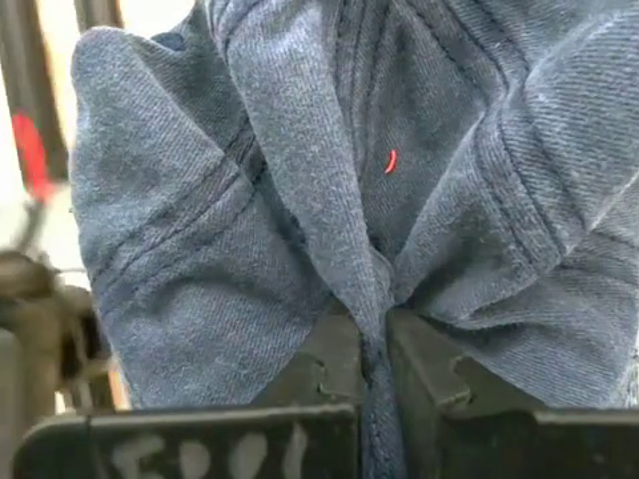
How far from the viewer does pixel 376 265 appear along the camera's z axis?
10.7 centimetres

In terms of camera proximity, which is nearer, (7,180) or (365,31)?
(365,31)

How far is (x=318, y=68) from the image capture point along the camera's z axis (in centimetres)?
9.5

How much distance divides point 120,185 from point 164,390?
0.05 metres

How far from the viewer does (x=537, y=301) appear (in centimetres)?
10.5

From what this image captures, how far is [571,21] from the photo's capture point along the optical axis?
0.10 metres

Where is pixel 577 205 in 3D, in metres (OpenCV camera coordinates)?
(0.055, -0.007, 0.090)

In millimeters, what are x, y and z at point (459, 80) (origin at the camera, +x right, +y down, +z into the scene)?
(38, -43, 116)

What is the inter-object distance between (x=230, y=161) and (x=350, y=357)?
61mm

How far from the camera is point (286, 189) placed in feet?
0.32

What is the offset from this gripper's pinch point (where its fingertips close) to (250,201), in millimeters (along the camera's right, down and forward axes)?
(-32, -30, 2)

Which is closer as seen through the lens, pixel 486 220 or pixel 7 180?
pixel 486 220

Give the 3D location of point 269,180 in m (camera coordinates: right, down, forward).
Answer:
(-0.013, -0.016, 0.114)

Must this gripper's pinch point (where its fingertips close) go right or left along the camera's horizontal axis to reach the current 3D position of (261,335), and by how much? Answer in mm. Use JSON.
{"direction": "left", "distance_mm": 28}

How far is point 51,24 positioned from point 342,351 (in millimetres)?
280

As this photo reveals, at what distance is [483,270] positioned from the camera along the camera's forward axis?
98mm

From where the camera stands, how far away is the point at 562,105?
89 mm

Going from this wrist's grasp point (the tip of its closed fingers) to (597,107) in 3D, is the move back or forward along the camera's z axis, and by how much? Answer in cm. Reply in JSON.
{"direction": "back", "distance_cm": 2.3}

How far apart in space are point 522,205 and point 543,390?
0.05m

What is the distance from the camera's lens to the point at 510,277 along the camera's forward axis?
0.10 m

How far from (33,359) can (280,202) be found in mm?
116

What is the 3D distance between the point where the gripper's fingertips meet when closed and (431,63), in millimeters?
71

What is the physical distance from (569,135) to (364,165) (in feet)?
0.16

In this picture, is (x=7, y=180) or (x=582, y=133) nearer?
(x=582, y=133)

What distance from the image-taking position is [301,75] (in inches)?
3.74
